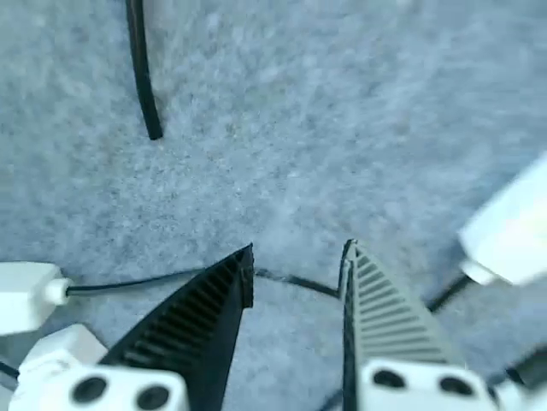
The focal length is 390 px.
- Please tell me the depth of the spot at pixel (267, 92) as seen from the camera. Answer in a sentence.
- From the lens, the spot at pixel (267, 92) is about 0.134 m away.
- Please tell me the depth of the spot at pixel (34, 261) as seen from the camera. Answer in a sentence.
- From the lens, the spot at pixel (34, 261) is about 0.169 m away.
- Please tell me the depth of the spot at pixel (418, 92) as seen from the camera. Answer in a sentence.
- From the lens, the spot at pixel (418, 92) is about 0.134 m away.
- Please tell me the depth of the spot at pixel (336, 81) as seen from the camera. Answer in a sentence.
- From the lens, the spot at pixel (336, 81) is about 0.132 m away.
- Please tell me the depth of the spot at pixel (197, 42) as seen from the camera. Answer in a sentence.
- From the lens, the spot at pixel (197, 42) is about 0.127 m away.
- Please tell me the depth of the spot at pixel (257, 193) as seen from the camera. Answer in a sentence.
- From the lens, the spot at pixel (257, 193) is about 0.152 m away.
